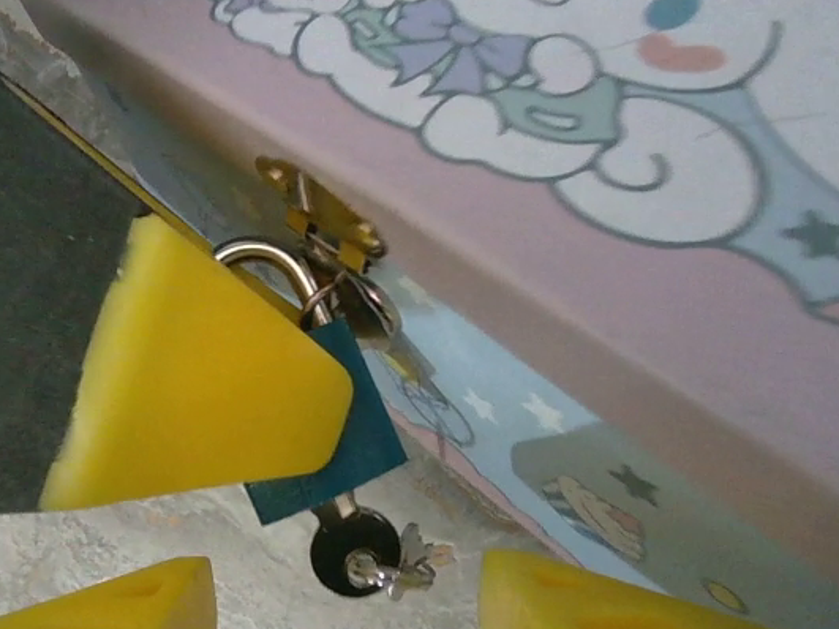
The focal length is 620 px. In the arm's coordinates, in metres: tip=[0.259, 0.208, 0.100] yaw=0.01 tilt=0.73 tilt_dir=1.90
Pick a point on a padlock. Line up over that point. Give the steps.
Padlock: at (354, 436)
Where the gripper would land: (353, 580)
Offset right in the picture ~ 0.003 m
Offset up in the picture ~ 0.022 m
Picture right, in the arm's axes = (cos(yaw), sin(yaw)) = (cos(0.01), sin(0.01)) = (1.000, 0.010)
Picture up, in the arm's axes = (-sin(yaw), cos(yaw)) = (-0.010, 1.000)
Move = offset right * picture right + offset up * picture up = 0.003 * (1.000, 0.010) + 0.022 * (-0.010, 1.000) = (0.003, 0.022) m
New position = tip + move = (0.259, 0.208) + (0.003, 0.022) = (0.262, 0.230) m
Distance to move = sqrt(0.003**2 + 0.022**2) = 0.022 m
Lined up to begin with (within 0.02 m)? 0.022 >= 0.02, so no
